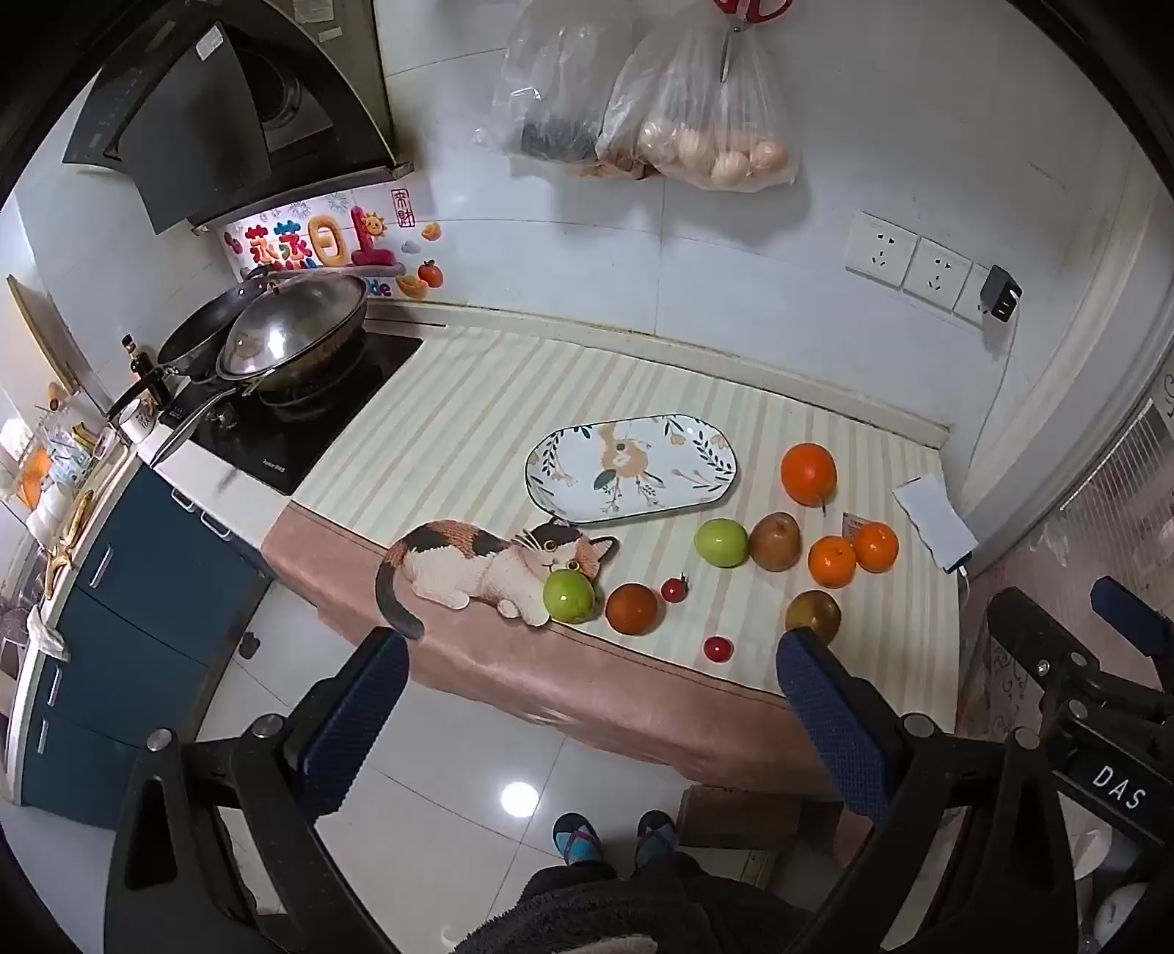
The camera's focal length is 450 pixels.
Q1. A slot cut to match the width of the green apple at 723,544 is used for the oval floral ceramic plate at 670,461. Is the slot too wide or too narrow for it?
A1. too narrow

Q2. Suppose the oval floral ceramic plate at 670,461 and the large orange at 808,468 traded containers that were each made to measure. Which would end up not fitting, the oval floral ceramic plate at 670,461 or the large orange at 808,468?
A2. the oval floral ceramic plate

